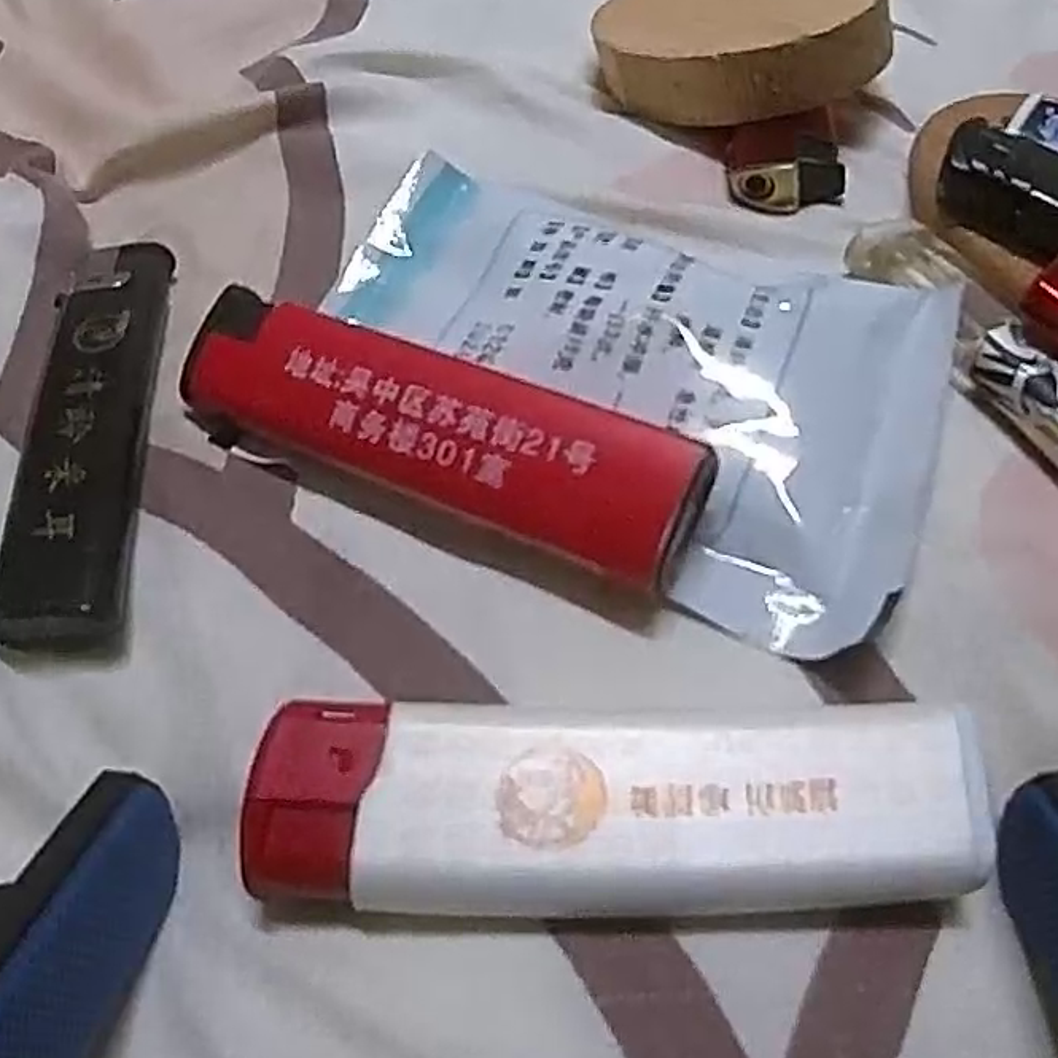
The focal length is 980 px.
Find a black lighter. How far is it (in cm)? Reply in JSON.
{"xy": [83, 468], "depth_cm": 12.7}
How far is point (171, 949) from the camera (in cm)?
8.9
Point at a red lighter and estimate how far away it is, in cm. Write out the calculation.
Pixel: (449, 452)
Edge pixels: (419, 504), (470, 362)
Size in pixels = √((470 - 419)² + (504 - 362)²) = 151 px
Actual size ≈ 2.0 cm
Distance from the camera = focal length × actual size / size in pixels = 980 × 2.0 / 151 = 13.0 cm
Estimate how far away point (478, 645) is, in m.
0.115
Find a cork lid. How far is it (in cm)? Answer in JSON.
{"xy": [743, 31], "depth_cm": 18.0}
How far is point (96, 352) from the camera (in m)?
0.142
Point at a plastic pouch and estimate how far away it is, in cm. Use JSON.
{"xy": [719, 373], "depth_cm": 13.4}
